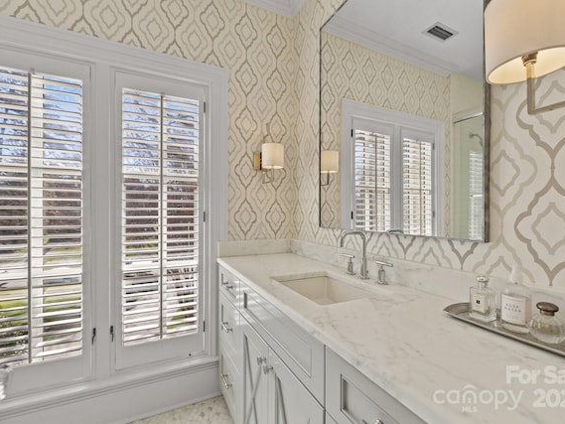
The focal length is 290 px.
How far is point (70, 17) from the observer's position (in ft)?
5.69

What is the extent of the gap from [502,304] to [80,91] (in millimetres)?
2271

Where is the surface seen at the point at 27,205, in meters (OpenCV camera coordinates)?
(-1.40, -0.04, 1.63)

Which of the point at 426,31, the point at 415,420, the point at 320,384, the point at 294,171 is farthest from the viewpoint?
the point at 294,171

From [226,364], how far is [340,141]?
157 centimetres

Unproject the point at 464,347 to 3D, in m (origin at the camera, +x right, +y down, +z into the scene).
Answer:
(0.46, 0.34, 0.72)

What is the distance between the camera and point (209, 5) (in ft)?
6.82

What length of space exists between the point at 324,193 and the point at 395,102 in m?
0.73

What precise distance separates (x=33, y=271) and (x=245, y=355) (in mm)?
1262

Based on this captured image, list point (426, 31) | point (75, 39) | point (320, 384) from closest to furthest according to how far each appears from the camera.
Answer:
point (320, 384) < point (426, 31) < point (75, 39)

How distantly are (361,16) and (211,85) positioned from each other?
1062 mm

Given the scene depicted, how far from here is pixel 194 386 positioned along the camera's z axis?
1982 mm

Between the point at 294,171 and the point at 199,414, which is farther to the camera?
the point at 294,171

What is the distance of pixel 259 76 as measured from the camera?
2233 millimetres

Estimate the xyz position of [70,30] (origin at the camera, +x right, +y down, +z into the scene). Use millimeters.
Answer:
(-1229, -1059, 1729)

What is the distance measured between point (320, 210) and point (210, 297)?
99 cm

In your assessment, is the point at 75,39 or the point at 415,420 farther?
the point at 75,39

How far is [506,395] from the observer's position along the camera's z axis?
52 centimetres

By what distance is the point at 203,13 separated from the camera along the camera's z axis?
2.06m

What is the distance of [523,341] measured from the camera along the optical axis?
0.73 meters

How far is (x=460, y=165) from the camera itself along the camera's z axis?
1.10m

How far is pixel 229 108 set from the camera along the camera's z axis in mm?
2118

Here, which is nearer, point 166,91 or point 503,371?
point 503,371
